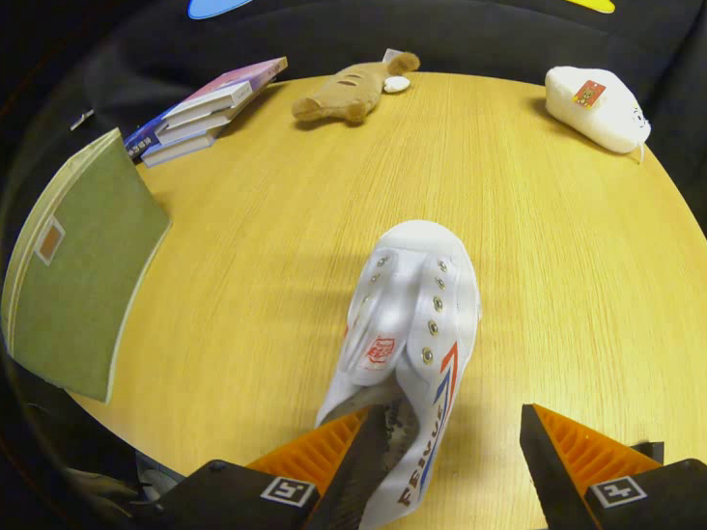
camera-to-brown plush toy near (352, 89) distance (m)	0.398
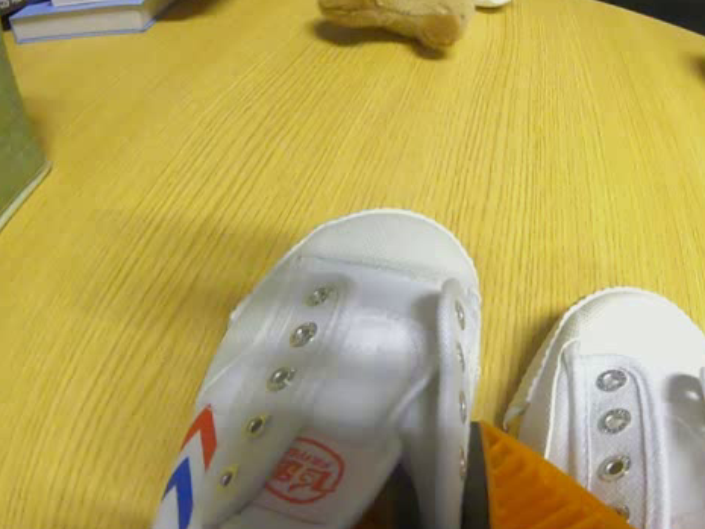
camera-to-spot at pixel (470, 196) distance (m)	0.258
